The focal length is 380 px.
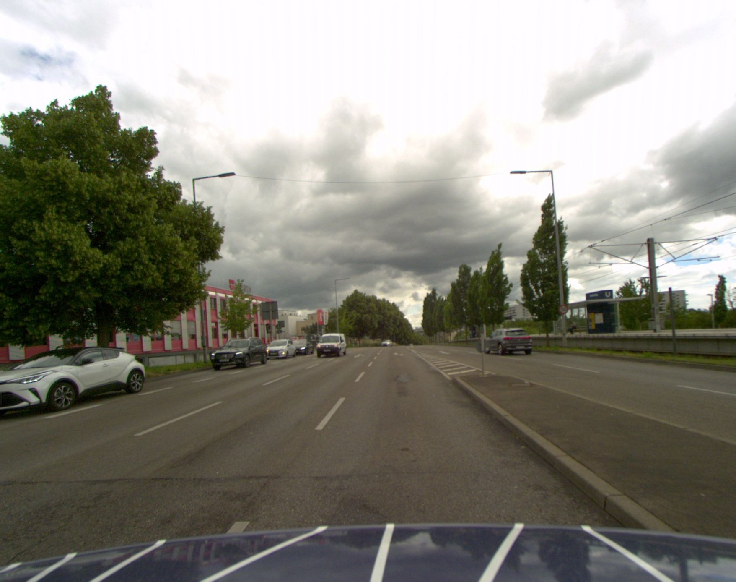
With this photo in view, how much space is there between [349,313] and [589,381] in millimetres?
66410

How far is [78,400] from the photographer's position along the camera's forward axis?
986cm

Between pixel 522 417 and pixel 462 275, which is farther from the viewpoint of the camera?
pixel 462 275

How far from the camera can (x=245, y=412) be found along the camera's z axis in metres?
8.49

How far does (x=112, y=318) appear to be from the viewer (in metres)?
17.7

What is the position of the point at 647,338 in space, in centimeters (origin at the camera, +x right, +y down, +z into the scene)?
(1710, 288, 2199)

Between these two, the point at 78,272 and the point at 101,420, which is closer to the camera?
the point at 101,420

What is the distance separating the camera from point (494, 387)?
942cm

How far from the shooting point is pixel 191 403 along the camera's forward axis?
9.99m

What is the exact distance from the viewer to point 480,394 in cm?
853

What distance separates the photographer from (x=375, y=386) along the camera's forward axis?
1149 centimetres

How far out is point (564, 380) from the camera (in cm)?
1106

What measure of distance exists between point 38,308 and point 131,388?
5293 mm

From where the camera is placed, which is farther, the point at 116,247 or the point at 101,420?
the point at 116,247

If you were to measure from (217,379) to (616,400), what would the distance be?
14119 mm

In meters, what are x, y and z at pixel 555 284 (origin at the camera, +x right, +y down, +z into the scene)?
(12.52, -0.37, 24.73)

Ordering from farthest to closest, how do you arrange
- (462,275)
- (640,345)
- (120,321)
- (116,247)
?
(462,275) → (640,345) → (120,321) → (116,247)

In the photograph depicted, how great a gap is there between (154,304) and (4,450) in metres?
11.3

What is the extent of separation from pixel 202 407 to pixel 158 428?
219cm

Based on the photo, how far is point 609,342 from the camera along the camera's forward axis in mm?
26765

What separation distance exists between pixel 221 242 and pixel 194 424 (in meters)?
12.7

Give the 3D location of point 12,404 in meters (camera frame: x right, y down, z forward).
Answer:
(-7.64, 2.49, 8.53)

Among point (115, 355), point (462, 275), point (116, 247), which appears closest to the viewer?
point (115, 355)
